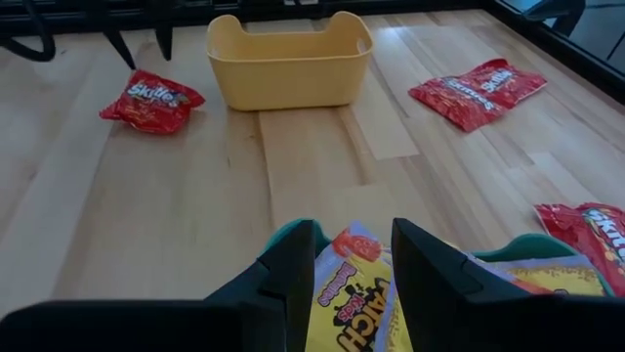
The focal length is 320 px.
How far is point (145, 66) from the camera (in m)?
0.37
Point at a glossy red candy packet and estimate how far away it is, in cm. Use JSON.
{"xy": [154, 104], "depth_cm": 28.9}
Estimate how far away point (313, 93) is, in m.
0.29
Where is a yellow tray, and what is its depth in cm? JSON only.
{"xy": [280, 69], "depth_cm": 27.0}
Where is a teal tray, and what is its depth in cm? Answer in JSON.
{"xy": [532, 245], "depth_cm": 15.7}
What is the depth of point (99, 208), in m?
0.23
